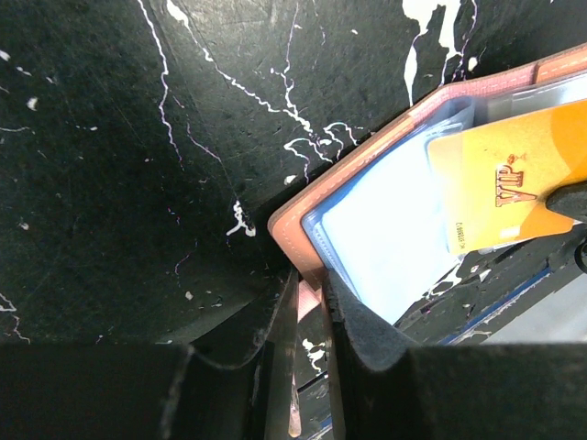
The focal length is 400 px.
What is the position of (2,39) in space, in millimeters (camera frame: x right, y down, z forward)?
(-50, -31, 71)

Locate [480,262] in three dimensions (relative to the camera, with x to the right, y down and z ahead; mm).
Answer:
(114, 26, 235)

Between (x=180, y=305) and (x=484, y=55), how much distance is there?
0.131m

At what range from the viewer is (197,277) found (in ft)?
0.420

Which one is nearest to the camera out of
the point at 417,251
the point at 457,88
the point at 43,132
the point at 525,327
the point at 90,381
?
the point at 90,381

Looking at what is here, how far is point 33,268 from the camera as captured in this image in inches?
3.92

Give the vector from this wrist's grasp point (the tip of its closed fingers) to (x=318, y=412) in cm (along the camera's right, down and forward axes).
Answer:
(1.1, 10.7, 10.6)

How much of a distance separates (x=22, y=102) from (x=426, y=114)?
109mm

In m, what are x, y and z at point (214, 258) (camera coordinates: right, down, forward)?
(-0.025, 0.012, 0.127)

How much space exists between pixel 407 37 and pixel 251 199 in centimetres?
6.4

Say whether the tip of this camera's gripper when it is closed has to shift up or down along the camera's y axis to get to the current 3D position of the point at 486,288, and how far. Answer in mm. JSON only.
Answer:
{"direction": "down", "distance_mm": 29}

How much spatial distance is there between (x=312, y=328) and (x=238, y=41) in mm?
131

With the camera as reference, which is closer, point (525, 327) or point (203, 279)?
point (203, 279)

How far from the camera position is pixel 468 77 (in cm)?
13.1

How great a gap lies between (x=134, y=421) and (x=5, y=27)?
7.3 cm

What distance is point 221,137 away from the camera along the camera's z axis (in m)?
0.102

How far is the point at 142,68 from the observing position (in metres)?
0.084

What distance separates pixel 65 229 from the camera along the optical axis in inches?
3.83

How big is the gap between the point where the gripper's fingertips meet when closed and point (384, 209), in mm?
37

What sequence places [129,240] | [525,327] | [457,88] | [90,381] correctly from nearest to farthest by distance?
[90,381], [129,240], [457,88], [525,327]

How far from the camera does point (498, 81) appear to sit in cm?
12.5

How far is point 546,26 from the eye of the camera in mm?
134

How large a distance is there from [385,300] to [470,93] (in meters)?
0.091

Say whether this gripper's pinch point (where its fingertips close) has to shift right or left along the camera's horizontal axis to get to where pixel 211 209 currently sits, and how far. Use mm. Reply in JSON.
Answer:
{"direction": "left", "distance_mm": 28}

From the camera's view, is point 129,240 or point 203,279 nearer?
point 129,240

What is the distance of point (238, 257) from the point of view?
5.18 inches
